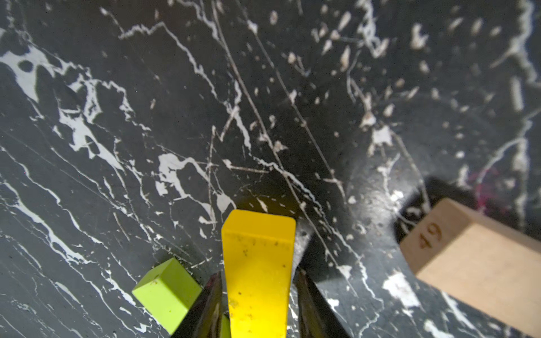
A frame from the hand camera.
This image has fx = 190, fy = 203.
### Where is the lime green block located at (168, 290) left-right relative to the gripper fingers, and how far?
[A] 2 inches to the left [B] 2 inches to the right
[A] 2 inches to the left

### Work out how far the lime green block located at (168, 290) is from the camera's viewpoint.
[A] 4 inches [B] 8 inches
[A] 4 inches

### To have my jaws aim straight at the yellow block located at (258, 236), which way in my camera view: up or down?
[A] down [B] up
[B] up

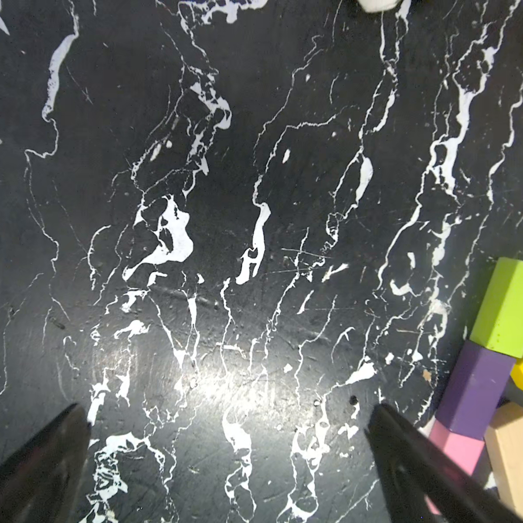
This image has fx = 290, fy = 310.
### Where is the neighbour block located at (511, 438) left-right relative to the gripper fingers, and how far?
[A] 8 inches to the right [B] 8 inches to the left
[A] 8 inches to the right

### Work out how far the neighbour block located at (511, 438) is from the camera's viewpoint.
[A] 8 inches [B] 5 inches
[A] 8 inches

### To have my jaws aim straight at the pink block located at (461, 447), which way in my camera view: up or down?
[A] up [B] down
[B] down

